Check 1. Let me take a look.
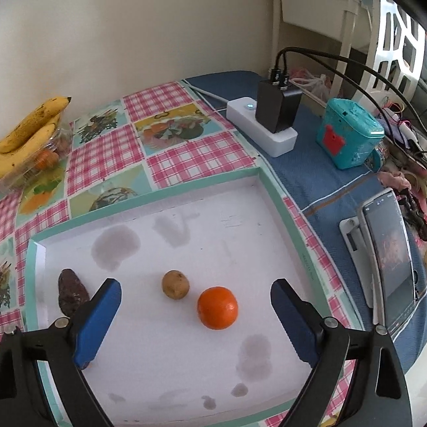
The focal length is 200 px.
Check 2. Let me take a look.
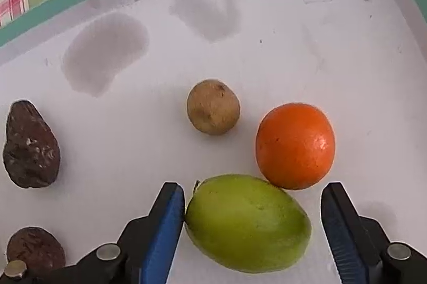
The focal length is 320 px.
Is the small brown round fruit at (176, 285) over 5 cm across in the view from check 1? No.
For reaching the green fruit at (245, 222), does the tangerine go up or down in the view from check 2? Down.
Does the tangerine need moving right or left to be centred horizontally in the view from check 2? Left.
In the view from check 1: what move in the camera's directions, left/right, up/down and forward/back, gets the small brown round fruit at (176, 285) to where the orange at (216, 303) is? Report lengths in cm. Right by 3.2 cm, down by 0.9 cm and back by 2.0 cm.
